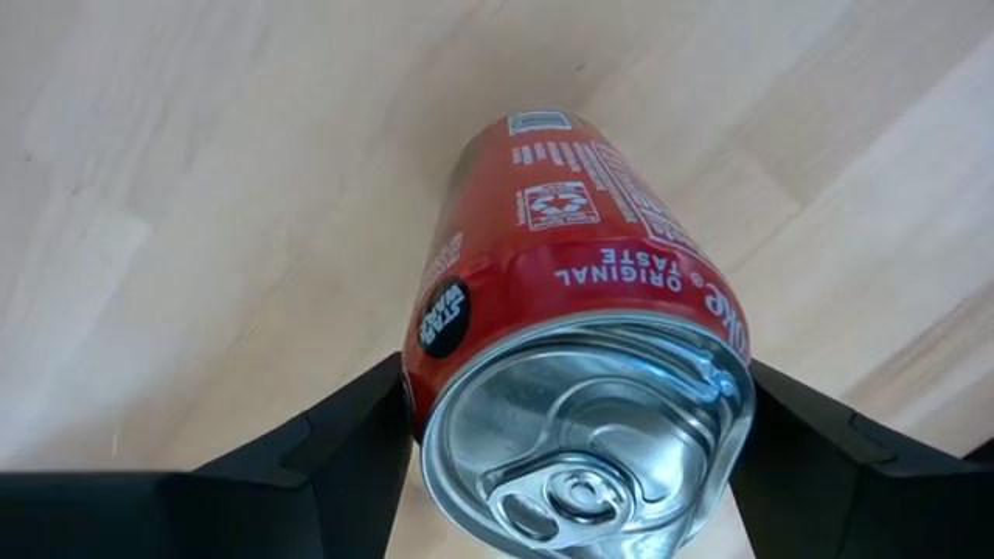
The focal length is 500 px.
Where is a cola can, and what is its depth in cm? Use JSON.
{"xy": [581, 401], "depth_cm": 7.3}
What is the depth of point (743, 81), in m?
0.177
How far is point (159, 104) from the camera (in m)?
0.167
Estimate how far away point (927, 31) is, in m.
0.174
